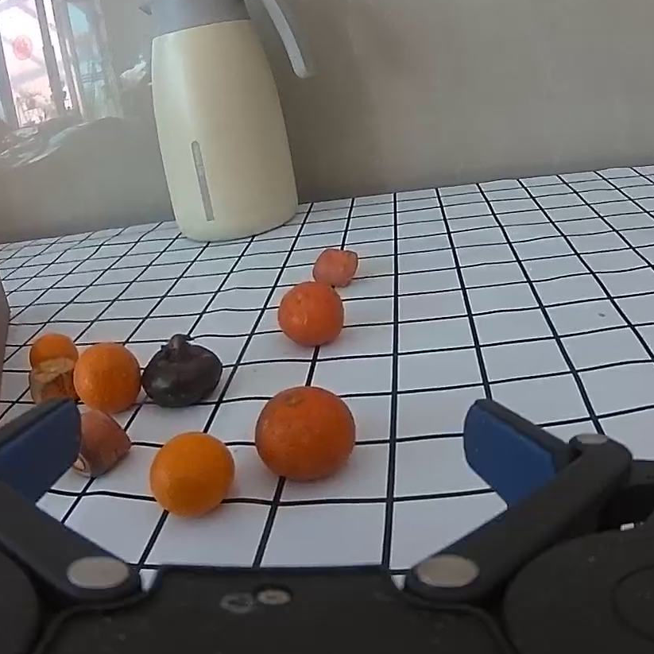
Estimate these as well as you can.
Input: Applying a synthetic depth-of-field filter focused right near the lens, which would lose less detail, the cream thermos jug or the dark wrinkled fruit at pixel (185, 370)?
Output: the dark wrinkled fruit
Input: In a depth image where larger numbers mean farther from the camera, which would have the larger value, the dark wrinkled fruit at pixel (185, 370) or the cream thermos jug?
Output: the cream thermos jug
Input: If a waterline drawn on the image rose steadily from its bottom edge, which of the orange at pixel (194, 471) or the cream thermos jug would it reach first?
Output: the orange
